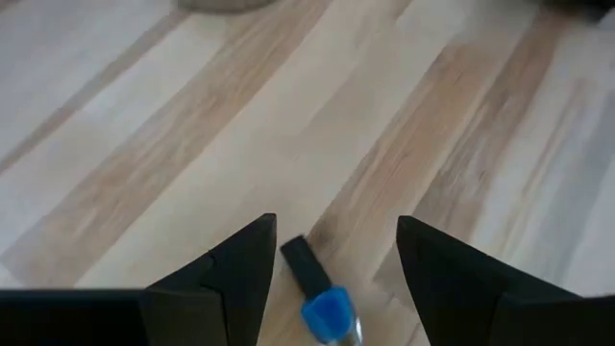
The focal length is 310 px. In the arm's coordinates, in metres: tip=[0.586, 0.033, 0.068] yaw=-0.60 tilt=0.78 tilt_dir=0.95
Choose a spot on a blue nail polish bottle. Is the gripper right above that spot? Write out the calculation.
Blue nail polish bottle: pixel (322, 298)
Spot straight below the gripper: (322, 259)
Offset right in the image ≈ 0.000 m
Offset up in the image ≈ -0.021 m
Image right, in the arm's axes = (cos(yaw), sin(yaw)) = (cos(-0.60), sin(-0.60)) = (0.825, -0.565)
Image up, in the arm's axes = (-sin(yaw), cos(yaw)) = (0.565, 0.825)
Move = offset right × image right + offset up × image up = 0.000 × (0.825, -0.565) + (-0.021) × (0.565, 0.825) = (-0.012, -0.017) m
Target = tip + move = (0.586, 0.033) + (-0.012, -0.017) = (0.574, 0.016) m
Distance to move = √((-0.012)² + (-0.017)²) = 0.021 m
Lined up (within 0.02 m)? 0.021 ≥ 0.02, so no
